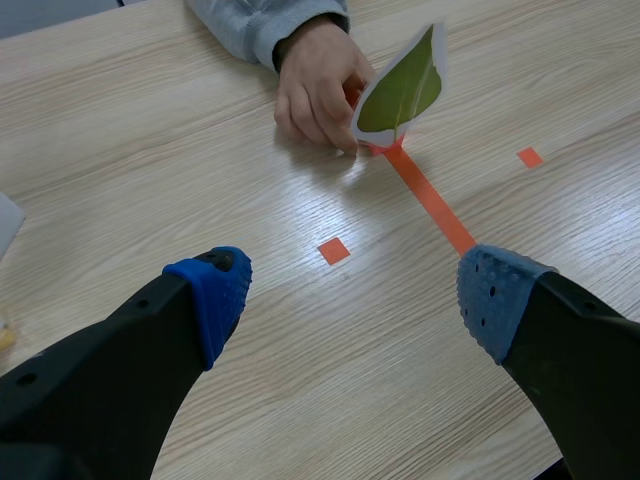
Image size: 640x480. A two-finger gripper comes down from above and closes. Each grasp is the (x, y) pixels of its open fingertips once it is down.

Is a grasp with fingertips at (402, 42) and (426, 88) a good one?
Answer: Yes

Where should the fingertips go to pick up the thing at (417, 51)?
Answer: [[371, 48], [457, 81]]

